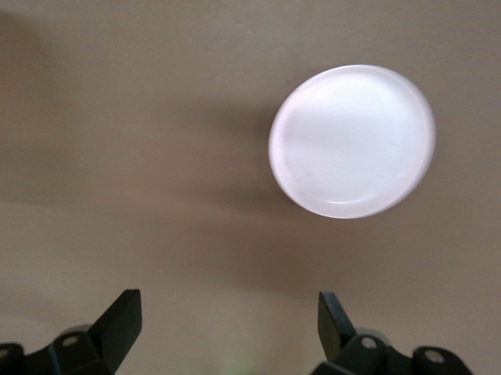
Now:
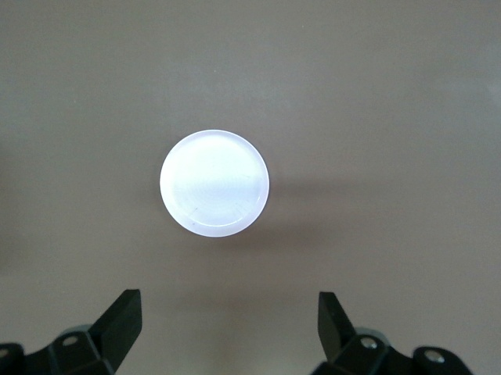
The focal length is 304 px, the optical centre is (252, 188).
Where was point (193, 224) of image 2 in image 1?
[299, 193]
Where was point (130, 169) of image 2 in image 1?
[230, 103]
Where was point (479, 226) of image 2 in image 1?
out of view
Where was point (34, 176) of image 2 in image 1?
[100, 91]
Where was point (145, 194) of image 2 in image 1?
[244, 141]
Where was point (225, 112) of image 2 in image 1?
[392, 40]
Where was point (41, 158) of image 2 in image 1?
[110, 66]
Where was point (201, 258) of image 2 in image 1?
[298, 236]
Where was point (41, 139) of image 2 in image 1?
[113, 37]
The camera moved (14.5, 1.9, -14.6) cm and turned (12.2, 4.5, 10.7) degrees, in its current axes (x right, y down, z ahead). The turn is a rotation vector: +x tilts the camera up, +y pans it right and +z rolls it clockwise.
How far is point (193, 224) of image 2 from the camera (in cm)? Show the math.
Match in image 1: (299, 193)
Lens distortion: small
Without the rotation = (299, 193) rotated by (-12.2, -4.5, -10.7) degrees = (282, 251)
Disparity in x = 282 - 193 = 89 px
Pixels from centre = 282 - 252 = 30 px
Depth = (focal length × move right - pixels from centre × move ahead) / disparity = (304 × 14.5 - 30 × (-14.6)) / 89 = (4408 - (-438)) / 89 = 4846 / 89 = 54.4 cm
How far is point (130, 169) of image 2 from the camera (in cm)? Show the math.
Match in image 1: (230, 103)
Lens distortion: small
Without the rotation = (230, 103) rotated by (-12.2, -4.5, -10.7) degrees = (198, 177)
Disparity in x = 198 - 130 = 68 px
Pixels from centre = 198 - 252 = -54 px
Depth = (focal length × move right - pixels from centre × move ahead) / disparity = (304 × 14.5 - (-54) × (-14.6)) / 68 = (4408 - 788.4) / 68 = 3619.6 / 68 = 53.2 cm
